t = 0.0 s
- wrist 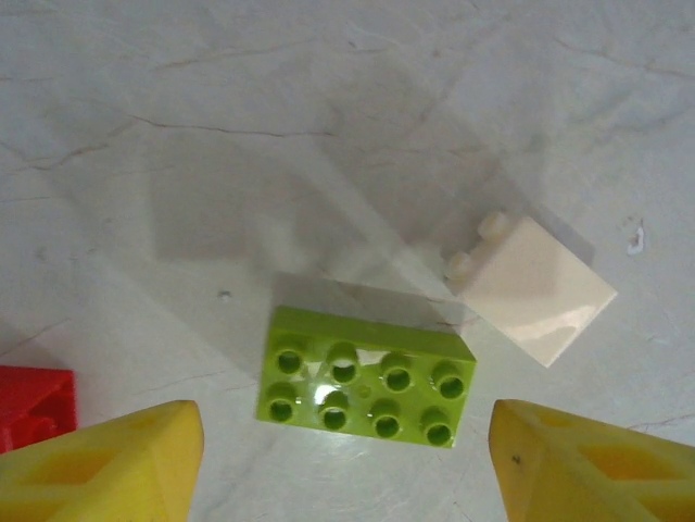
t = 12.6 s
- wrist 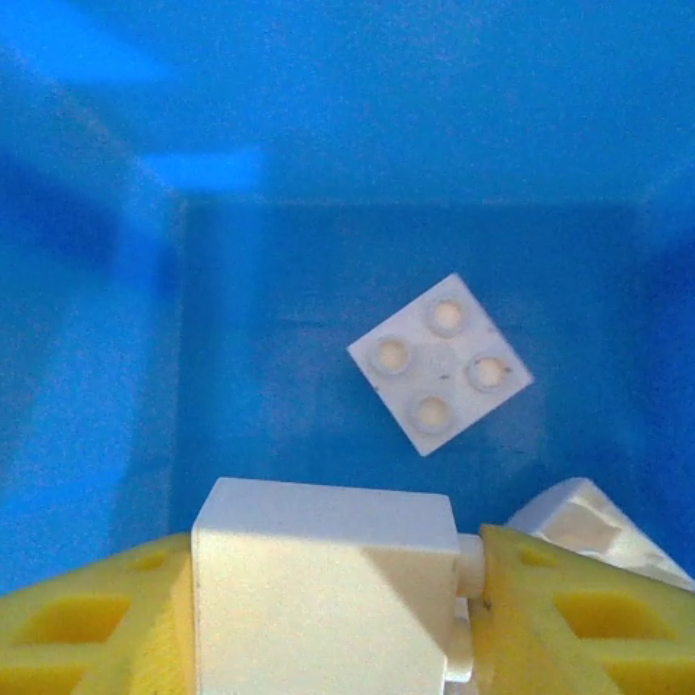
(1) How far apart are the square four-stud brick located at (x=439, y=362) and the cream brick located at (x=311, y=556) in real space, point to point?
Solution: Just about 0.066 metres.
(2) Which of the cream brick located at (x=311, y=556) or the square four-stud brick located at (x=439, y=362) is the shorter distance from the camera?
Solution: The cream brick sits closer.
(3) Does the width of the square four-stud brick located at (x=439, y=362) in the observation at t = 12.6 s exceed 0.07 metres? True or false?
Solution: false
